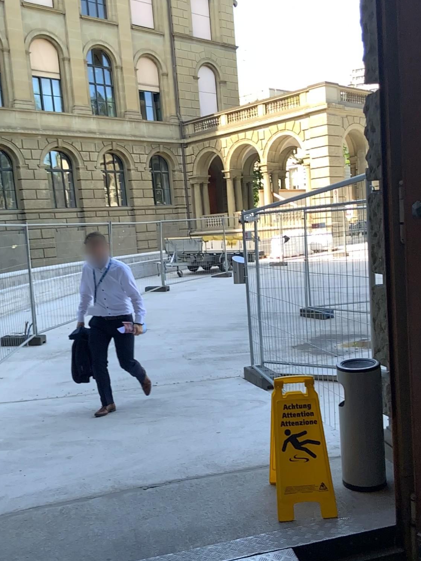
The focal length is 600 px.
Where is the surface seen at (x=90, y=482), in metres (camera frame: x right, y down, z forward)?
(-0.67, 1.14, 3.38)

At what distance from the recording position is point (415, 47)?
219 cm

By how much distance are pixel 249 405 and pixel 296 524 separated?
2.27 metres

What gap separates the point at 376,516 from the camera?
2700 millimetres

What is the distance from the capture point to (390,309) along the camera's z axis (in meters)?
2.46

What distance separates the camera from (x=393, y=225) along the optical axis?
2398mm

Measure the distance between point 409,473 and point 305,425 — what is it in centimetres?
54

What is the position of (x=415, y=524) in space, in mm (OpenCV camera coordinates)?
(865, 1029, 2472)

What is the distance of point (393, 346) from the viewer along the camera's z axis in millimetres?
2477

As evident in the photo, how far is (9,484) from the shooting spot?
3.46 meters

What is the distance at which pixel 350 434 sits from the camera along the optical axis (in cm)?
296

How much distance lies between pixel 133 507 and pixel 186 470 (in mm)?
516

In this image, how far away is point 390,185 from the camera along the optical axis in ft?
7.90

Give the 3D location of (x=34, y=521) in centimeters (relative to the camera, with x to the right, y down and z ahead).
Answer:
(-86, 117, 292)

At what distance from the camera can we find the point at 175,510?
114 inches
